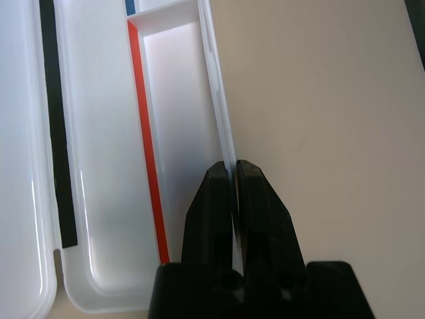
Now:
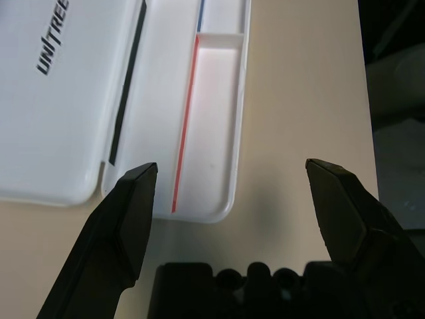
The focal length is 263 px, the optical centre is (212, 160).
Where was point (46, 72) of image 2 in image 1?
out of view
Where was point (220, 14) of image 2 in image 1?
out of view
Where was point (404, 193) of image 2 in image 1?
out of view
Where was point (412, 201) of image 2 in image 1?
out of view
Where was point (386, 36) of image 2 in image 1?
out of view
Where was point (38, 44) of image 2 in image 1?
out of view
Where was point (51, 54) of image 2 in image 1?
out of view
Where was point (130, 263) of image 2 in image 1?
on the gripper
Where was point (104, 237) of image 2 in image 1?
on the gripper
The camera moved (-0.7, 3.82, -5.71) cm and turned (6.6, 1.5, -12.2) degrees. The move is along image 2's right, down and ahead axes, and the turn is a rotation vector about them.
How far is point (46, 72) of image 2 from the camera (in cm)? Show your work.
Same point in image 1: out of view, so can't triangulate
Estimated depth ≈ 14.9 cm
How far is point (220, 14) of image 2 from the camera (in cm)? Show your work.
Same point in image 1: out of view, so can't triangulate
Estimated depth ≈ 21.4 cm
